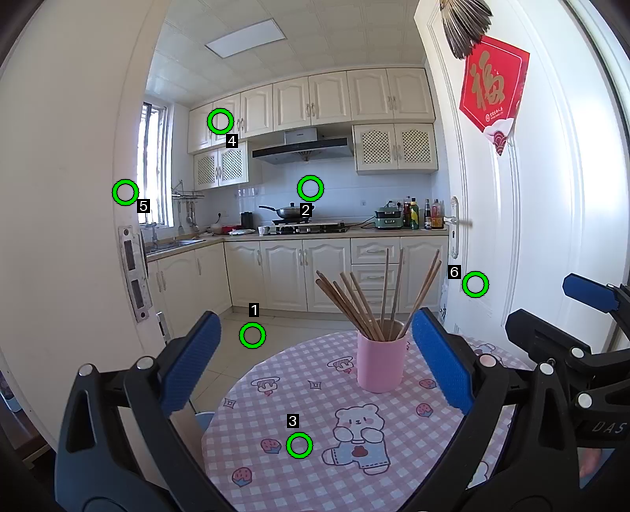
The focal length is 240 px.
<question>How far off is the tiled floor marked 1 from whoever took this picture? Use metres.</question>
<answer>1.9 m</answer>
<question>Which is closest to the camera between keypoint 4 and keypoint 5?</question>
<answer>keypoint 5</answer>
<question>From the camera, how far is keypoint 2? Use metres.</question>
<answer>2.5 m</answer>
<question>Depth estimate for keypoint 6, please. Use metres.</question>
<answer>0.7 m</answer>
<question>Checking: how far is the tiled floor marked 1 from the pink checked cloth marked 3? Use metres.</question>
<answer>1.8 m</answer>
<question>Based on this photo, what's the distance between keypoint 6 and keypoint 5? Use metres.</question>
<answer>1.0 m</answer>
